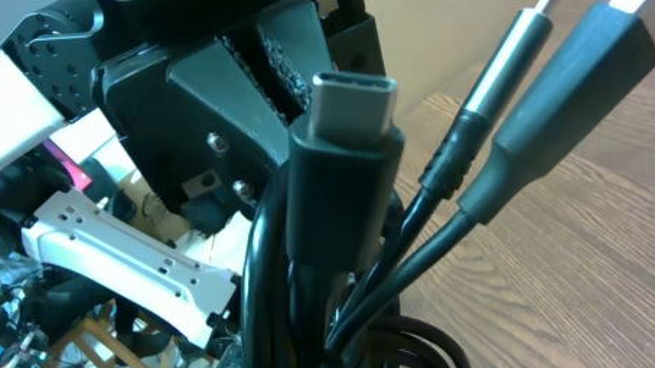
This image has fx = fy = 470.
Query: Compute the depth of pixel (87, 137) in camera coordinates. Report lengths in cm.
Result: 340 centimetres
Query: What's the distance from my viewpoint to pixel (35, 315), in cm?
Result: 155 centimetres
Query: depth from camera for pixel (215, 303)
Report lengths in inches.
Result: 16 inches
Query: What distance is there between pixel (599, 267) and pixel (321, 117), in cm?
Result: 45 centimetres
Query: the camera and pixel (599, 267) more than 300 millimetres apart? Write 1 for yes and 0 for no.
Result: 1
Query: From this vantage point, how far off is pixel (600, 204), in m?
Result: 0.49 metres
